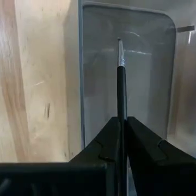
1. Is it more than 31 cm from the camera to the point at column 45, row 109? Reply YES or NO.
NO.
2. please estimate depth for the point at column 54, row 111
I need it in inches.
The depth is 6.7 in.
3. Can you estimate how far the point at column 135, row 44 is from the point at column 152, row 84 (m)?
Estimated: 0.049 m.
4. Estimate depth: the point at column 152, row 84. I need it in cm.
The camera is 19.9 cm from the point at column 152, row 84.
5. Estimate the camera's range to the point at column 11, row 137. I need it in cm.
The depth is 16.4 cm.
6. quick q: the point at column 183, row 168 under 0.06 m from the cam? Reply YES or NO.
YES.
